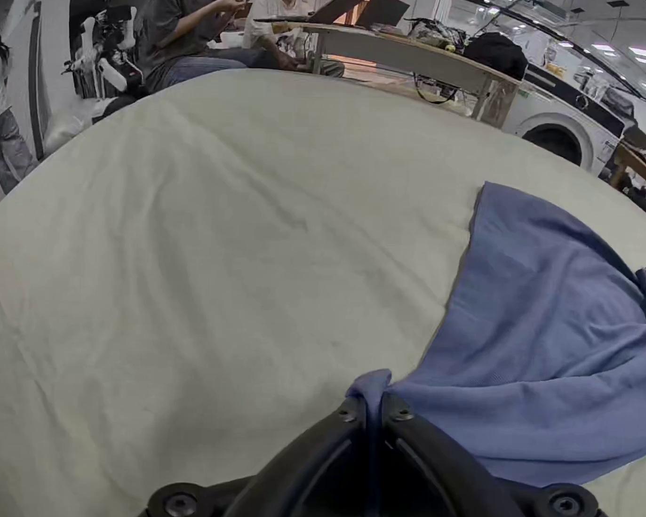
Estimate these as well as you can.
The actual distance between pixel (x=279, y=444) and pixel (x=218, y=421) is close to 36 millimeters.
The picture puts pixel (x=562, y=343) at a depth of 146 millimeters.
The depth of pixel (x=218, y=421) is 121 millimeters.
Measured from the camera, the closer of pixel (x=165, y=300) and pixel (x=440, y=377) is pixel (x=440, y=377).
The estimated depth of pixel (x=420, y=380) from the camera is 138 millimeters.
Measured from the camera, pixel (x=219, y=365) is 142 millimeters away.
